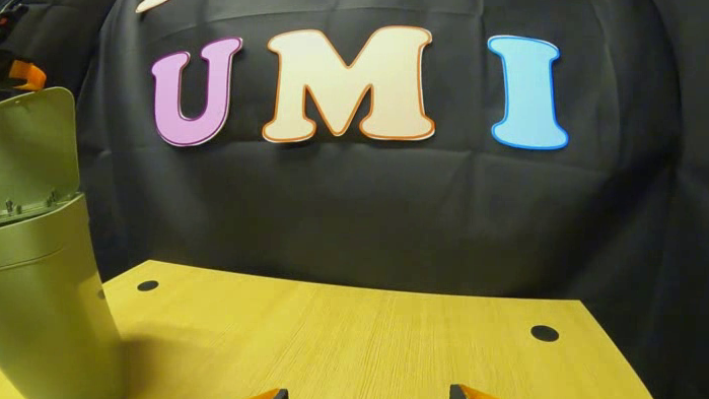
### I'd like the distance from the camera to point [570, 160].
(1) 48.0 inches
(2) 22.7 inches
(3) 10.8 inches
2

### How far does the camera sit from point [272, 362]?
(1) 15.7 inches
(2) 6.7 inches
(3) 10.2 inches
1

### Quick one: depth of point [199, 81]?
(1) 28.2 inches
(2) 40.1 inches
1

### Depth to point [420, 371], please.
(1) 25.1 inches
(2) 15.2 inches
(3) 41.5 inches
2

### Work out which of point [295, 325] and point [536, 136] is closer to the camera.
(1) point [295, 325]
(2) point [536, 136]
1

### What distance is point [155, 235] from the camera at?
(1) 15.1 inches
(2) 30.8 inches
2

